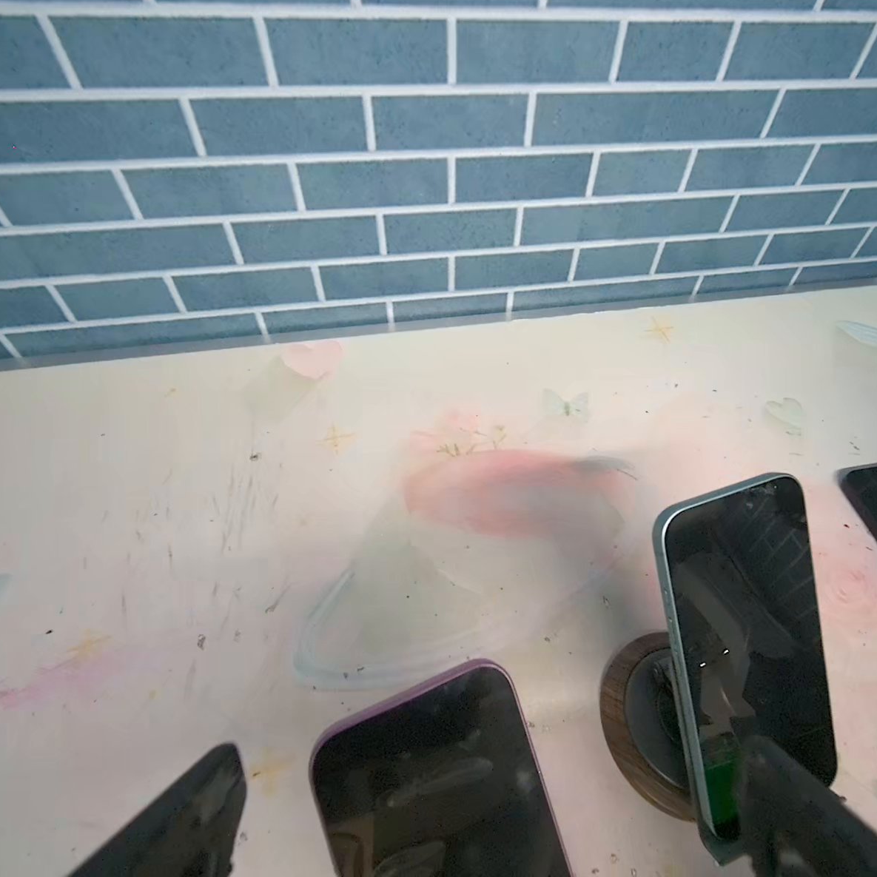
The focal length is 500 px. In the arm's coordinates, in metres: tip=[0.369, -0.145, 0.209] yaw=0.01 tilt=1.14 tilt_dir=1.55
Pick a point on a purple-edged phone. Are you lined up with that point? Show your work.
Purple-edged phone: pixel (432, 773)
Where the gripper would land if it went straight down: (462, 822)
Error right in the image: about -0.010 m
Error up in the image: about 0.012 m
Image right, in the arm's axes = (cos(yaw), sin(yaw)) = (cos(0.01), sin(0.01)) = (1.000, 0.010)
Image up, in the arm's axes = (-sin(yaw), cos(yaw)) = (-0.010, 1.000)
Move = error right * image right + error up * image up = -0.010 * (1.000, 0.010) + 0.012 * (-0.010, 1.000) = (-0.010, 0.012) m
New position = tip + move = (0.369, -0.145) + (-0.010, 0.012) = (0.359, -0.133) m
Distance to move = sqrt((-0.010)^2 + 0.012^2) = 0.016 m
Lined up (within 0.02 m)? 0.016 < 0.02, so yes
